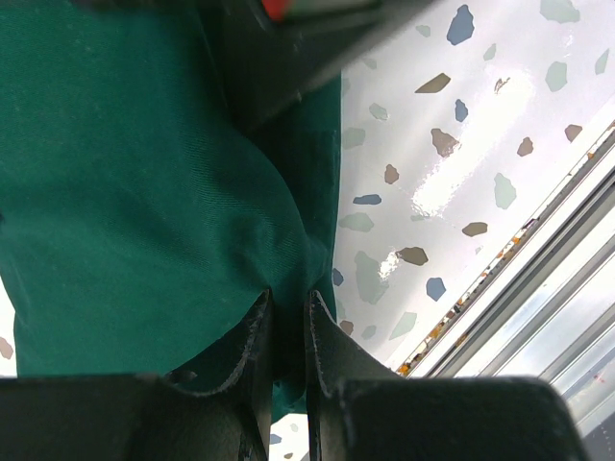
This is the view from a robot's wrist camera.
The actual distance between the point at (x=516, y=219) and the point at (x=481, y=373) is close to 10 cm.
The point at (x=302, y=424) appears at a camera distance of 27 cm.
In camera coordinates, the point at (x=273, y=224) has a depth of 13 cm.
